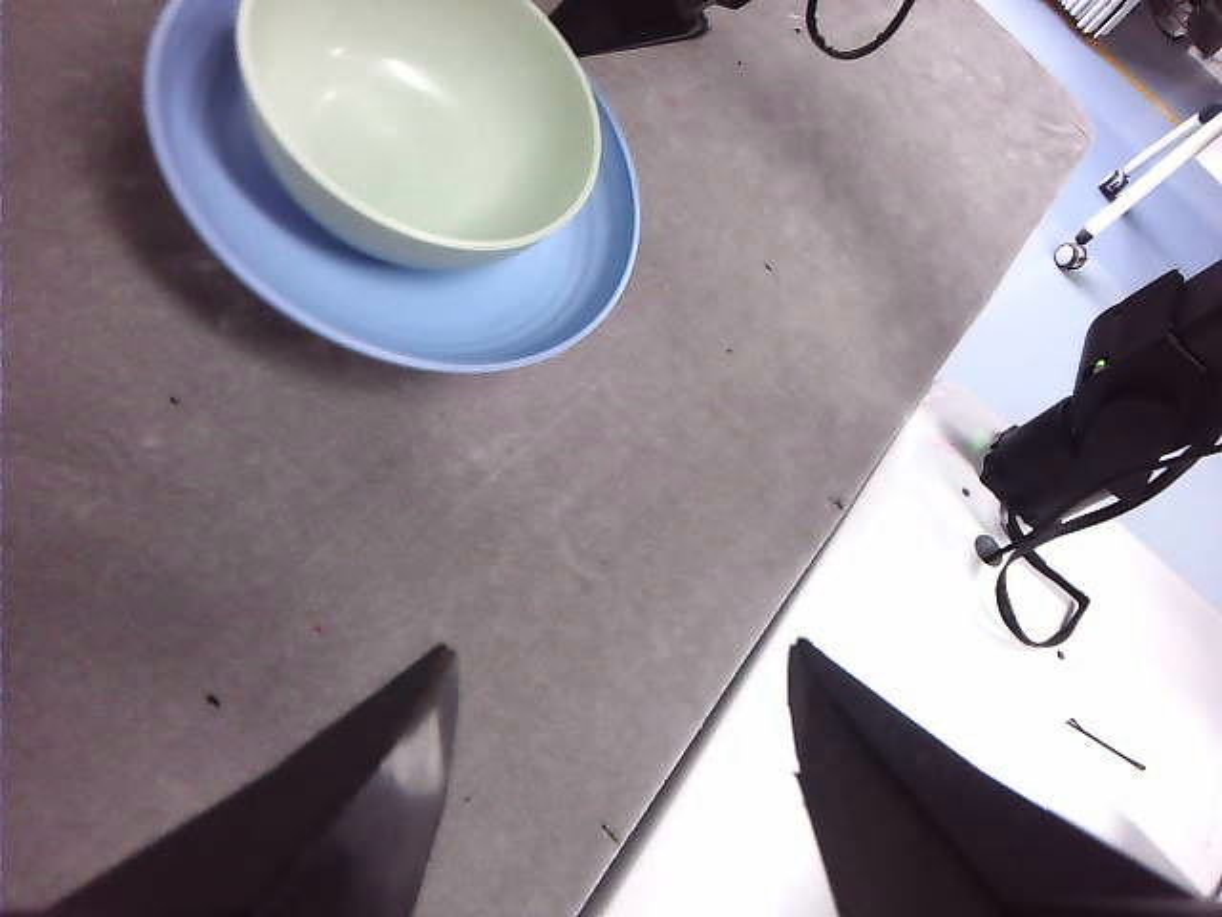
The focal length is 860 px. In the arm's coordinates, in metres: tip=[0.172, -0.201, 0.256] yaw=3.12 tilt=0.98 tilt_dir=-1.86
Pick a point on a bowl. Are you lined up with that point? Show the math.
Bowl: pixel (419, 119)
Spot straight below the gripper: (391, 879)
Error right in the image ~ -0.042 m, ignoring height (the point only appears right of the landing spot because of the viewpoint)
Error up in the image ~ 0.351 m
Image right, in the arm's axes = (cos(yaw), sin(yaw)) = (cos(3.12), sin(3.12)) = (-1.000, 0.022)
Image up, in the arm's axes = (-sin(yaw), cos(yaw)) = (-0.022, -1.000)
Move = error right * image right + error up * image up = -0.042 * (-1.000, 0.022) + 0.351 * (-0.022, -1.000) = (0.034, -0.352) m
Goal = tip + move = (0.172, -0.201) + (0.034, -0.352) = (0.206, -0.553) m
Distance to move = sqrt(0.034**2 + (-0.352)**2) = 0.354 m
Lined up (within 0.02 m)? 0.354 >= 0.02, so no
